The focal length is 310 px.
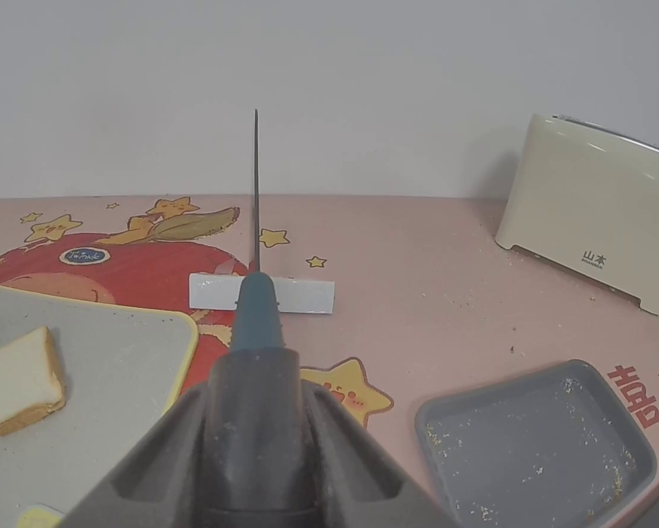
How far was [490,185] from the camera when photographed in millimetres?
498

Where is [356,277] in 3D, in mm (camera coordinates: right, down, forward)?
(26, 13, 304)

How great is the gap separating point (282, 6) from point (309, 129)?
172 millimetres

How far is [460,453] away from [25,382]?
0.901 feet

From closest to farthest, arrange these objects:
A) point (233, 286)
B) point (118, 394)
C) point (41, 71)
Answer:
point (118, 394), point (233, 286), point (41, 71)

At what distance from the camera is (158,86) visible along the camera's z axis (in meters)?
0.338

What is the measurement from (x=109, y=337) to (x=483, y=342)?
29.5 cm

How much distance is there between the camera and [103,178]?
395 millimetres

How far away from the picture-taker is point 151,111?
0.355 metres

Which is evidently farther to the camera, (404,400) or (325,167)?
(325,167)

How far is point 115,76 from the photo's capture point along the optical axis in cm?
31.4

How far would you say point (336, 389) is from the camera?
201 millimetres

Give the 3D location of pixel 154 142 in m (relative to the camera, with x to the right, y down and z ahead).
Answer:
(-0.253, -0.177, 0.380)

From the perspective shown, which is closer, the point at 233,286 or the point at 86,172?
the point at 233,286

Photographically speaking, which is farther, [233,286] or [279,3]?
[279,3]

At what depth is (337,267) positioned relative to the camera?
1.039 feet

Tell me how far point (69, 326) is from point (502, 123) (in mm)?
608

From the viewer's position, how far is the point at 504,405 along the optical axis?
0.191 meters

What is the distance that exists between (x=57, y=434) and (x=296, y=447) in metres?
0.176

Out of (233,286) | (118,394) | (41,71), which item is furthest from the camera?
(41,71)

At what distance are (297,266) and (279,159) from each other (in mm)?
198

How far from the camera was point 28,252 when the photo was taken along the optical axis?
0.263m

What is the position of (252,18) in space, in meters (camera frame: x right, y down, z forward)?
(-0.084, -0.313, 0.312)
